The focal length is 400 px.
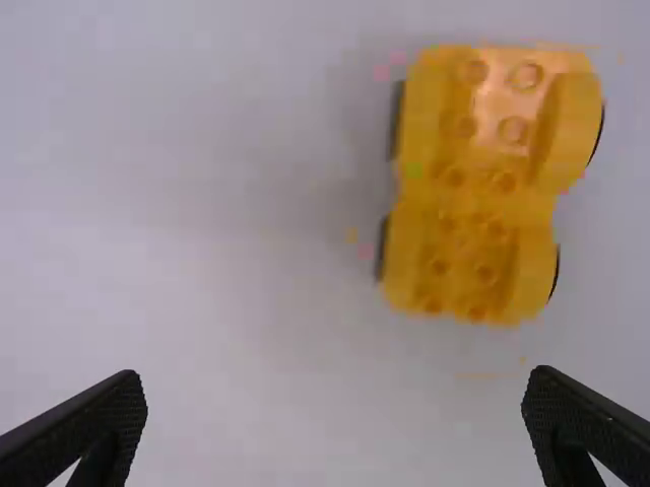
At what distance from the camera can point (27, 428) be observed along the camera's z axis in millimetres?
65

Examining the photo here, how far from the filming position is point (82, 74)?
0.158 meters

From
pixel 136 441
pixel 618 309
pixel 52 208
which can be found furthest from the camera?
pixel 52 208

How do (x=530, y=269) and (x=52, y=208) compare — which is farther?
(x=52, y=208)

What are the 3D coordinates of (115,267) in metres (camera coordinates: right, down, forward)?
(-0.106, 0.010, 0.192)

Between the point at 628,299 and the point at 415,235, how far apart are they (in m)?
0.091

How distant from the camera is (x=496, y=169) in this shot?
122 mm

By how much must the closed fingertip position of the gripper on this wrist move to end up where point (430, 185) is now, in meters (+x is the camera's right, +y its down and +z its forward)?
(0.030, -0.054, 0.032)

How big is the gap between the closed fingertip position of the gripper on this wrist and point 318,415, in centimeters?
12.1

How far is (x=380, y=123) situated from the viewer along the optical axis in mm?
144

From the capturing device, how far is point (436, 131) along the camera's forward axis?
116 millimetres

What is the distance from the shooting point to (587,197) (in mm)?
140

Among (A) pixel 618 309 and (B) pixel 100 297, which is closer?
(A) pixel 618 309

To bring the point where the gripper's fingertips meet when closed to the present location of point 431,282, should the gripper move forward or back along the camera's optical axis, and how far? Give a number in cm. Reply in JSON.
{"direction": "forward", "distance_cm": 4.1}

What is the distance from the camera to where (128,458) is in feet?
0.289

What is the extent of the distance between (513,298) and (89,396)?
11.6cm

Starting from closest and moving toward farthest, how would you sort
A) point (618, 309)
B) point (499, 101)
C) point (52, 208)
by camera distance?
point (499, 101)
point (618, 309)
point (52, 208)

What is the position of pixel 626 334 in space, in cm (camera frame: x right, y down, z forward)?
(11.7, 3.5, 15.6)

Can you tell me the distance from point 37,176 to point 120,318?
0.255ft

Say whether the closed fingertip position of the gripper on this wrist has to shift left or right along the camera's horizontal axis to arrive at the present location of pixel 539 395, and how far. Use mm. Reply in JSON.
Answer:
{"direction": "right", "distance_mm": 46}

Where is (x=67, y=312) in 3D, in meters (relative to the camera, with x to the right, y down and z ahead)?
(-0.142, 0.035, 0.210)

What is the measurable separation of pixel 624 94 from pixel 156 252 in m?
0.192

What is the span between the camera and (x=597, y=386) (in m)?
0.167

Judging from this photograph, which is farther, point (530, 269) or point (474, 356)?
point (474, 356)

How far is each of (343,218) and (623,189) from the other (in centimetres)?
10.0

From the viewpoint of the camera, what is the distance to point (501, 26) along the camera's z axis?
0.412 ft

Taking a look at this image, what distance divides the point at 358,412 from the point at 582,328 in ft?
0.356
